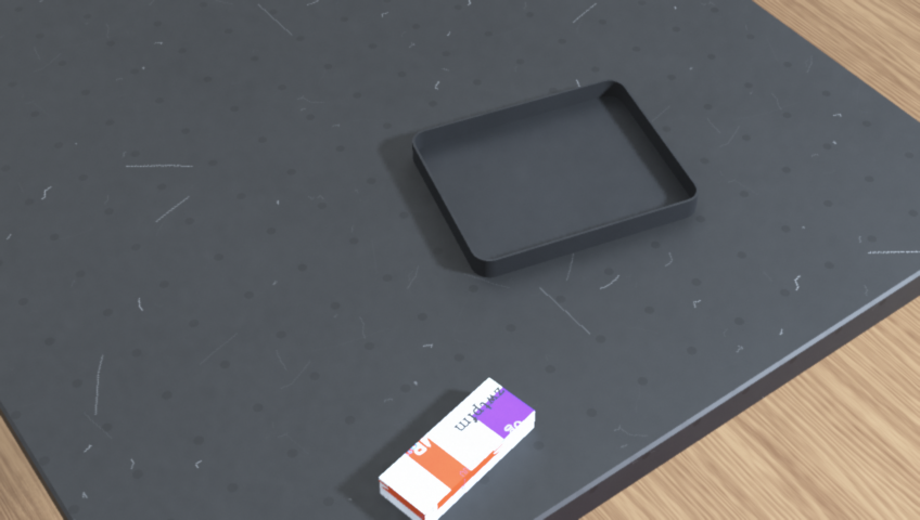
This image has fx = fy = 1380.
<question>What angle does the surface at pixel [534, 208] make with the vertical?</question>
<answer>~90 deg</answer>
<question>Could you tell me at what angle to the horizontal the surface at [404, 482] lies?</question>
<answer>~0 deg</answer>
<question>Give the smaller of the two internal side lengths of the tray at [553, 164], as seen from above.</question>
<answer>~12 cm</answer>
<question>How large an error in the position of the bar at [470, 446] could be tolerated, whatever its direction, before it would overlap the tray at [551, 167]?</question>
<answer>~9 cm</answer>
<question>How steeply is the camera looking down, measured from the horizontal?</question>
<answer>~49 deg</answer>
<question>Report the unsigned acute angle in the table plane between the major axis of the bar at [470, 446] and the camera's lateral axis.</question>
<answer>~48 deg</answer>
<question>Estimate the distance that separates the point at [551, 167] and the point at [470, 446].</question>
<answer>~23 cm</answer>
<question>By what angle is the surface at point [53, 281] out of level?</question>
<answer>~0 deg</answer>
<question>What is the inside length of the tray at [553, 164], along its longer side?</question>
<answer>~15 cm</answer>
